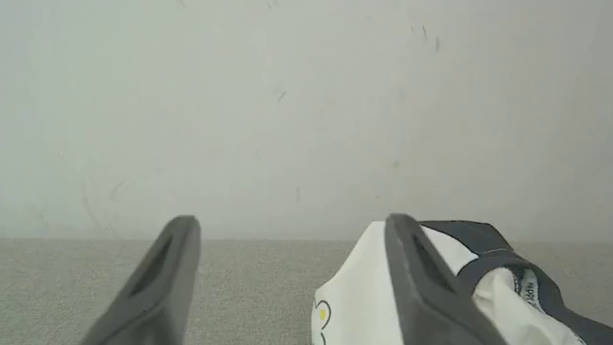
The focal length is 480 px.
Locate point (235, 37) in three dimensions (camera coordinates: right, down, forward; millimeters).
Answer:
(-79, -151, 533)

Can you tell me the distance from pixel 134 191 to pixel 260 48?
236 mm

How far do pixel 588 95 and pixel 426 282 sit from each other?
63.2 centimetres

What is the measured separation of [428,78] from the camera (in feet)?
1.878

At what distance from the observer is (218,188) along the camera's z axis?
604 millimetres

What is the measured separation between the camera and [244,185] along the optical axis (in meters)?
0.605

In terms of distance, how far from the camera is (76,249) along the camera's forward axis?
17.66 inches

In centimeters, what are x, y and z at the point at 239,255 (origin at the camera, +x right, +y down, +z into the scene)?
(-6.3, 7.8, 45.3)

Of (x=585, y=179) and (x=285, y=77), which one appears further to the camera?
(x=585, y=179)

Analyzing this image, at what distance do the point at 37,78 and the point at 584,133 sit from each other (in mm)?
674

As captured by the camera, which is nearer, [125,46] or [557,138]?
[125,46]

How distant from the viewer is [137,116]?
1.826ft

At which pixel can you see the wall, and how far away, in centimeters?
(80, 18), 50.8 centimeters

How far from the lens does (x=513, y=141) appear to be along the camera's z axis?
2.026 ft

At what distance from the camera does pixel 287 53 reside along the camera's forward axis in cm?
54.5

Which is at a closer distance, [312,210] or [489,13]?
[489,13]

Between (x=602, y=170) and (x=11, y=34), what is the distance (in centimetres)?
75.2

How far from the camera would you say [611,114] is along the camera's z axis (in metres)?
0.616
